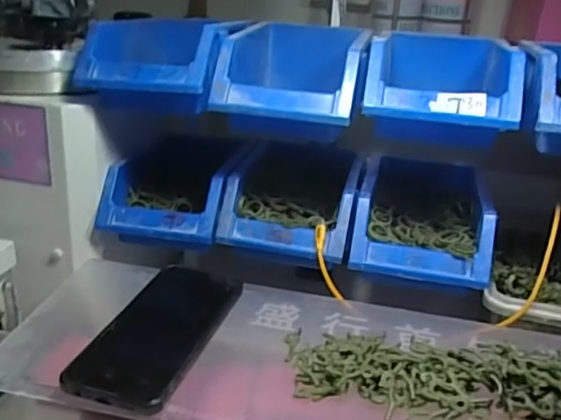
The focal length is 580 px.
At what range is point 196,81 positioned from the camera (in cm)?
48.8

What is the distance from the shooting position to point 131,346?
16.55 inches

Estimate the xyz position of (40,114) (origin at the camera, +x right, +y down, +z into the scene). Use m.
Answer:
(-0.221, -0.088, 0.531)

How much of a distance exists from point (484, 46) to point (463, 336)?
11.52 inches

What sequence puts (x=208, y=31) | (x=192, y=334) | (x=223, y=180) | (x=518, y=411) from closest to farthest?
1. (x=518, y=411)
2. (x=192, y=334)
3. (x=208, y=31)
4. (x=223, y=180)

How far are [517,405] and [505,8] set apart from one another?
59.1 centimetres

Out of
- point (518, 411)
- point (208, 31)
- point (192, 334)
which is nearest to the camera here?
point (518, 411)

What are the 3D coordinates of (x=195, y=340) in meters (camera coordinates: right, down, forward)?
(-0.064, 0.098, 0.430)

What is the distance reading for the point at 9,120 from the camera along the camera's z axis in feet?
1.763

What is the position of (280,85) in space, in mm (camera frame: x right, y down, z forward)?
(0, -141, 649)

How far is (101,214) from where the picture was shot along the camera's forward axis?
56.5 cm

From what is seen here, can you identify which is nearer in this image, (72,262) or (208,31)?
(208,31)

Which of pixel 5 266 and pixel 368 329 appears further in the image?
pixel 5 266

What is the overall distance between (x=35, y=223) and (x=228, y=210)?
0.643 feet

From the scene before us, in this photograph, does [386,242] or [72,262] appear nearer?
[386,242]

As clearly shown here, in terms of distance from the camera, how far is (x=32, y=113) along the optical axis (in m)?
0.531

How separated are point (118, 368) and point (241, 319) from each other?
111 millimetres

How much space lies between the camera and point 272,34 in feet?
2.028

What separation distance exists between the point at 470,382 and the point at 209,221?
0.269 metres

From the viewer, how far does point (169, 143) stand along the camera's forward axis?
68.5cm

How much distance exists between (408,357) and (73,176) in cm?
34.8

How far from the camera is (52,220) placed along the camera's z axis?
566mm

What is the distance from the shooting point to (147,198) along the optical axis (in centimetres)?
61.0
